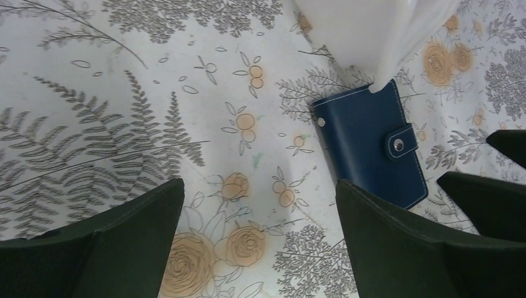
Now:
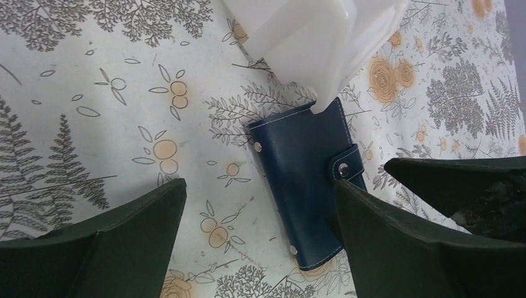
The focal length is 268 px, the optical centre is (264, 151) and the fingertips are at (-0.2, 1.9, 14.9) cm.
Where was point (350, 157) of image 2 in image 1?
[404, 134]
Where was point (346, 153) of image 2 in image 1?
[401, 130]
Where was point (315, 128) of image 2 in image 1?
[372, 106]
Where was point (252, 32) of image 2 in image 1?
[316, 22]
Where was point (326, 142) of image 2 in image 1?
[382, 120]
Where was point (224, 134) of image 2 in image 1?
[292, 111]
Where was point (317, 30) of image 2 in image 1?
[378, 17]
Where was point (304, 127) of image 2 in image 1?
[362, 105]
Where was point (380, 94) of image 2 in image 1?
[434, 78]
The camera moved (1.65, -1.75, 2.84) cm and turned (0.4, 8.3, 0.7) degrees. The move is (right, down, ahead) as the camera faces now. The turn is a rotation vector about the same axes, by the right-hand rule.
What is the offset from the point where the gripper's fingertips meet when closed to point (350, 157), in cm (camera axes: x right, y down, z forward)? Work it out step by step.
Match in image 1: (404, 134)
Lens distortion: small
Corrected for the turn = (404, 134) rotated by (-0.4, -8.3, -0.7) degrees = (358, 135)
Disparity in y = 135 - 157 = -22 px
Pixels from centre = 135 - 151 = -16 px
Depth = (focal length * move down - pixels from centre * move ahead) / disparity = (268 * (-1.75) - (-16) * 2.84) / (-22) = (-469 - (-45.44)) / (-22) = -423.56 / (-22) = 19.3 cm
Right of the camera = (x - centre x) * depth / focal length = (350 - 264) * 19.3 / 268 = 6.2 cm
Down from the camera = (y - centre y) * depth / focal length = (157 - 151) * 19.3 / 268 = 0.4 cm
Offset = (right, down, depth) - fingertips = (6.2, 0.4, 19.3) - (-0.2, 1.9, 14.9) = (6.4, -1.5, 4.4) cm
Between the fingers? no
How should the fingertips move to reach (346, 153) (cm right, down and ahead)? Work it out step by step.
Match in image 1: (401, 130)
Lens distortion: small
Corrected for the turn = (401, 130) rotated by (-0.4, -8.3, -0.7) degrees = (355, 132)
Disparity in y = 132 - 153 = -21 px
Pixels from centre = 132 - 151 = -19 px
Depth = (focal length * move down - pixels from centre * move ahead) / disparity = (268 * (-1.75) - (-19) * 2.84) / (-21) = (-469 - (-53.96)) / (-21) = -415.04 / (-21) = 19.8 cm
Right of the camera = (x - centre x) * depth / focal length = (346 - 264) * 19.8 / 268 = 6.1 cm
Down from the camera = (y - centre y) * depth / focal length = (153 - 151) * 19.8 / 268 = 0.1 cm
Offset = (right, down, depth) - fingertips = (6.1, 0.1, 19.8) - (-0.2, 1.9, 14.9) = (6.3, -1.8, 4.9) cm
Between the fingers? no
